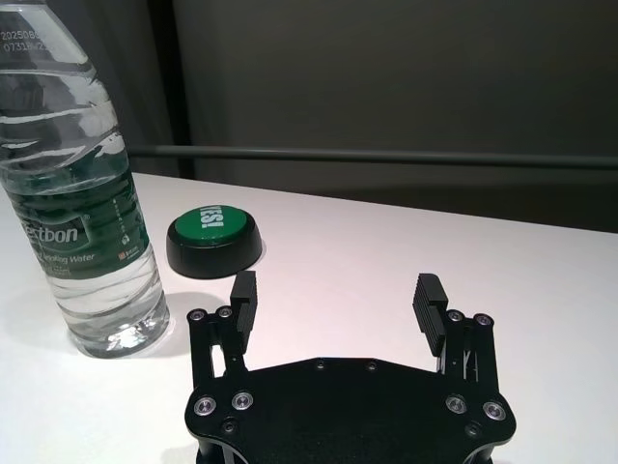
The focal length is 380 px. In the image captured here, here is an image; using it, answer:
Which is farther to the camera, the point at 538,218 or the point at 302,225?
the point at 538,218

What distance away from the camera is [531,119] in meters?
0.83

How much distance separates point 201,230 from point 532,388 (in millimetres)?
270

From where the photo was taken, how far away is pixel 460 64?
79.7 centimetres

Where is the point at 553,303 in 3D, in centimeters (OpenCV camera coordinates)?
(19.4, 5.4, 30.2)

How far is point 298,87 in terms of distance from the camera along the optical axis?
0.87 meters

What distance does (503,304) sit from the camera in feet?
0.99

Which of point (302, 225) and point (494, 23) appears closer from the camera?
point (302, 225)

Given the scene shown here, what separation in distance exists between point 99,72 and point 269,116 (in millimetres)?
371

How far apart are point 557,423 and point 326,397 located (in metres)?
0.19

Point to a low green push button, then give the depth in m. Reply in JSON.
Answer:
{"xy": [213, 239], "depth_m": 0.321}

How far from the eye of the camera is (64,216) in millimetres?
198

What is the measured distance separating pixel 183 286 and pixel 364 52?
692 mm

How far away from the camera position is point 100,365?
0.25m

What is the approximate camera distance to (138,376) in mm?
244

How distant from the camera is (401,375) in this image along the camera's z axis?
10.9cm

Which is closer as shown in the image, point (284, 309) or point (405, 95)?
point (284, 309)

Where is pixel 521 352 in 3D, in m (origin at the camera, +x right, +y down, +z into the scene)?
(0.145, 0.080, 0.260)
